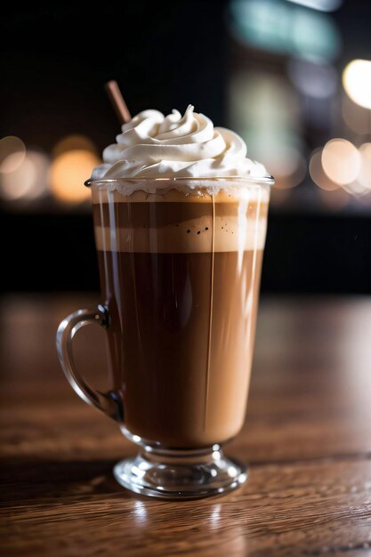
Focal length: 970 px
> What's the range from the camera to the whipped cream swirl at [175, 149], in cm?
43.7 cm
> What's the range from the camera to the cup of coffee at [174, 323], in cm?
44.1 cm
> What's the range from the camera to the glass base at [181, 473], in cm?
45.0 cm
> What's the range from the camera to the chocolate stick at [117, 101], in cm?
50.5 cm
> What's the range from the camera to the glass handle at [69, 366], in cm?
45.9 cm
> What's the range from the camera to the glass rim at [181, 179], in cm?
42.2 cm
